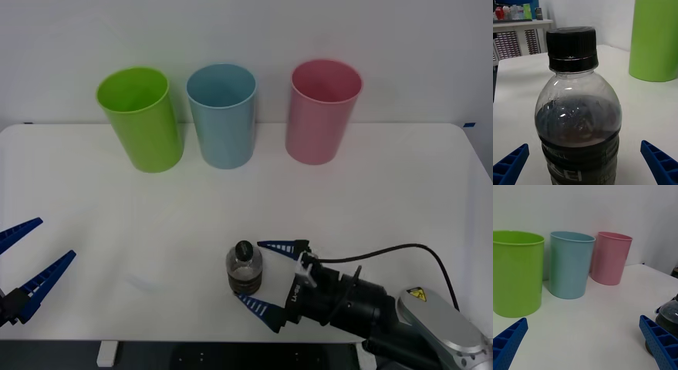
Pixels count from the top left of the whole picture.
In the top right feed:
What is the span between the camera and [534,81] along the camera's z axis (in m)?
0.49

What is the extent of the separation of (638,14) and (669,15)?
3.08 inches

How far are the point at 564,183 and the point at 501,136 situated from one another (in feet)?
0.67

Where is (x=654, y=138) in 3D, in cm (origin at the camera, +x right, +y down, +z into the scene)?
(11.8, 7.8, 25.3)

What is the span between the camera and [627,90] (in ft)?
1.34

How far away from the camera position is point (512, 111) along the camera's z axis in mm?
342

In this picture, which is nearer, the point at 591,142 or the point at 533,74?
the point at 591,142

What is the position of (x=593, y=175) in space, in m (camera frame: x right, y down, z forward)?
(0.006, 0.063, 0.111)

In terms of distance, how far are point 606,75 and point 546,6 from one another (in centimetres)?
190.4

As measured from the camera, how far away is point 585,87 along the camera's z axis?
0.321 feet

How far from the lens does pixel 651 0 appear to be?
1.236ft

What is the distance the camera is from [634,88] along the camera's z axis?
419 mm

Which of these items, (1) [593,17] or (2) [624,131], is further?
(1) [593,17]

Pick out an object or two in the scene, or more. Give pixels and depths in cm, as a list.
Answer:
- PET bottle (578,172): 10.5 cm

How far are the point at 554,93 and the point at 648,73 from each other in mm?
407

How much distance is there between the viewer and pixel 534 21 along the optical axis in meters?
1.38

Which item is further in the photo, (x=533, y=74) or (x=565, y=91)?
(x=533, y=74)

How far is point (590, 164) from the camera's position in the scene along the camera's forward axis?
0.339 ft
